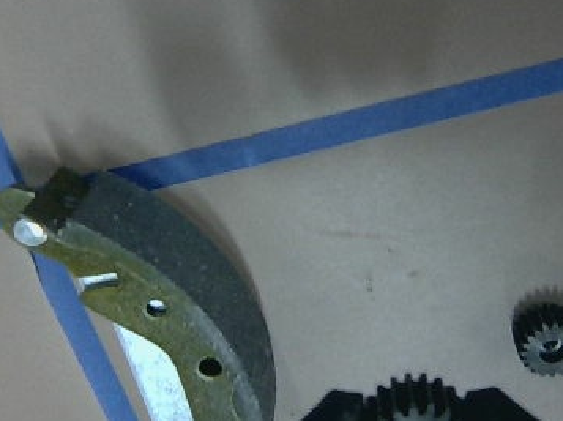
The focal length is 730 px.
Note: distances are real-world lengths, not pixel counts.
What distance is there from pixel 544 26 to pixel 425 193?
6.0cm

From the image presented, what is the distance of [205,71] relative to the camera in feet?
0.675

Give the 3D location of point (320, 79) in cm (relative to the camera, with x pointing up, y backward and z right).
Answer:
(3.7, -20.5, 1.1)

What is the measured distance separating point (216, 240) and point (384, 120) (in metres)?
0.064

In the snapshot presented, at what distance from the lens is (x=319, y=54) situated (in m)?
0.201

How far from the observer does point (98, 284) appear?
0.222m

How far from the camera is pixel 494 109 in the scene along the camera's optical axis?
0.205 m

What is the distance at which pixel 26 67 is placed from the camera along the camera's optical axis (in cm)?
20.8

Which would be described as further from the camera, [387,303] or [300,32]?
[387,303]

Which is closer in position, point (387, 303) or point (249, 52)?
point (249, 52)

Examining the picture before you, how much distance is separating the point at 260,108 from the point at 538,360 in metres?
0.120

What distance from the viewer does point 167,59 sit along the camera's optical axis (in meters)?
0.205

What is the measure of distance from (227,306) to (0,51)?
0.095m

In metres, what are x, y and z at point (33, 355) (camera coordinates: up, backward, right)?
(-0.047, -0.254, -0.081)

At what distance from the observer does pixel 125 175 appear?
0.222 metres

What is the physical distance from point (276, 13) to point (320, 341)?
11.0 centimetres

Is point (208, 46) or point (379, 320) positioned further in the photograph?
point (379, 320)

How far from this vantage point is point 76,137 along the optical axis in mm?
217

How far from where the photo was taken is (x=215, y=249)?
0.229 metres

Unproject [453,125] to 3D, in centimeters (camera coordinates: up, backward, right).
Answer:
(2.5, -20.8, 5.0)

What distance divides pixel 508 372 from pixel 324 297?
0.070 m
